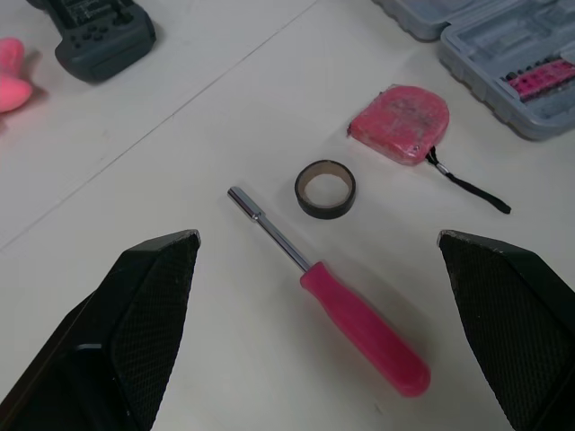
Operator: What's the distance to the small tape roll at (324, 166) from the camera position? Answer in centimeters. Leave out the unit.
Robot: 25.6
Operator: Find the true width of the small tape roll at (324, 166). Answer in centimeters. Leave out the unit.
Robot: 4.1
